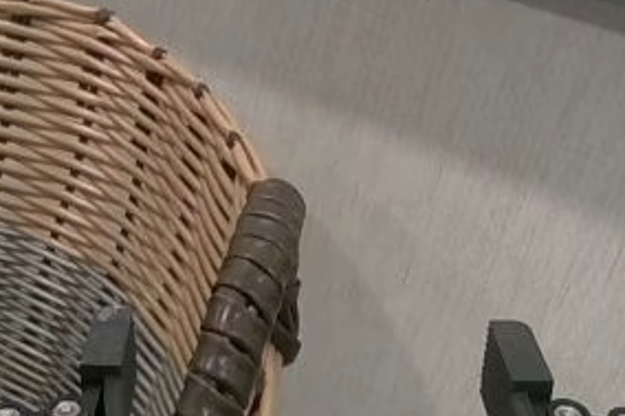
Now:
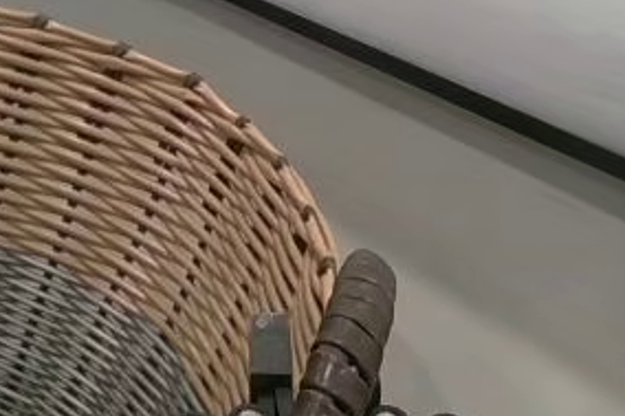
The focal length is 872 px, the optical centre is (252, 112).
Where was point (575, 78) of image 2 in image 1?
out of view
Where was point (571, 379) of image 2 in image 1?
[531, 211]
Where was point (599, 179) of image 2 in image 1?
out of view
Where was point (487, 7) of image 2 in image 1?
out of view
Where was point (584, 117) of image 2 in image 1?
out of view
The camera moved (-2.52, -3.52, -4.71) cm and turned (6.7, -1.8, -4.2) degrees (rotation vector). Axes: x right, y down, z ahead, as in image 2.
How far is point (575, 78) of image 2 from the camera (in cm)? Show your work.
Match in image 1: out of view, so can't triangulate
Depth by eye ~ 43.6 cm
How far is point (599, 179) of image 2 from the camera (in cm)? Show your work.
Match in image 1: out of view, so can't triangulate
Depth by eye ~ 45.8 cm
